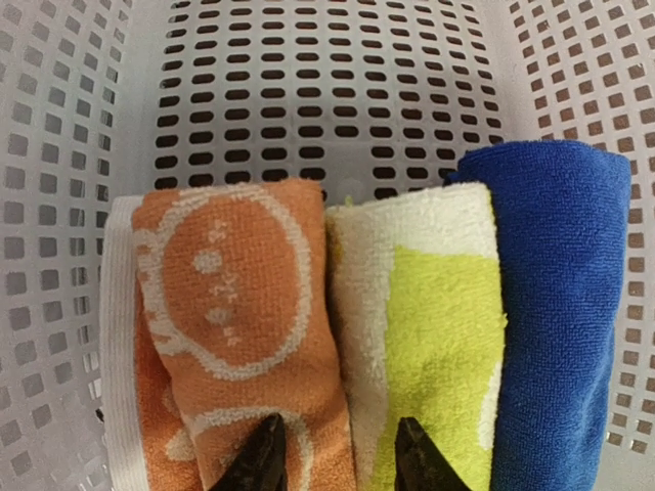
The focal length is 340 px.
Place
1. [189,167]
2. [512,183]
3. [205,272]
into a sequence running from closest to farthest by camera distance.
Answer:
[205,272]
[512,183]
[189,167]

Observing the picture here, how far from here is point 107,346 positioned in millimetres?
100

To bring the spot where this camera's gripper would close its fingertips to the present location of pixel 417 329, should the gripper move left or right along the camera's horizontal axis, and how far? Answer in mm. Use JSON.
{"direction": "right", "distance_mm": 21}

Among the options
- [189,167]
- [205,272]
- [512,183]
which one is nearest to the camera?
[205,272]

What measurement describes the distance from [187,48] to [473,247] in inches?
5.91

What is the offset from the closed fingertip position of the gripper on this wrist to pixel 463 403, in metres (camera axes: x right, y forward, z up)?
(0.037, 0.000, 0.008)

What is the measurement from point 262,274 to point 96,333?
88 millimetres

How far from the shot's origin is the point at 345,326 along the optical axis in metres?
0.10

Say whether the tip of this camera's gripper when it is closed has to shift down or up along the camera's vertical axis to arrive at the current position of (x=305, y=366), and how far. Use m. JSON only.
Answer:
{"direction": "up", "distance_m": 0.024}

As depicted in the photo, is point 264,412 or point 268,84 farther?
point 268,84

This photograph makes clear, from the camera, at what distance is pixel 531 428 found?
95mm

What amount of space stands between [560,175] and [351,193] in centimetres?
8.7

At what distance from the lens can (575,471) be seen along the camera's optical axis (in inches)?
3.57

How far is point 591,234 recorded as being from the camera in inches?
3.58

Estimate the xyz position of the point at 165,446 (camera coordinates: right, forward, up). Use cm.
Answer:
(-5.6, 9.1, -6.2)

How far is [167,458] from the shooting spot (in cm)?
9.1

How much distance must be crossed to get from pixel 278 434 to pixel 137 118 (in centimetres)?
13.9

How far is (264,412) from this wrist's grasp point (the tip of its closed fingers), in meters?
0.03

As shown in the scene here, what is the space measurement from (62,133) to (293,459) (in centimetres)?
13.6

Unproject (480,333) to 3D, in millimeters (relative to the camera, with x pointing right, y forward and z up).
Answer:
(43, 95, -23)

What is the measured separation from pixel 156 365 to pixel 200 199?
0.06 metres

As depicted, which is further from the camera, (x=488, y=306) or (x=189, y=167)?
(x=189, y=167)

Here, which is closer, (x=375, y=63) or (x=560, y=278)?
(x=560, y=278)

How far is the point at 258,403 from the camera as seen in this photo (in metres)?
0.08

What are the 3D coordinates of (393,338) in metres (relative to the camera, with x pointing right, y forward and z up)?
(0.016, 0.093, -0.023)

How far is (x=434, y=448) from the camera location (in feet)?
0.23

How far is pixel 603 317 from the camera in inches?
3.56
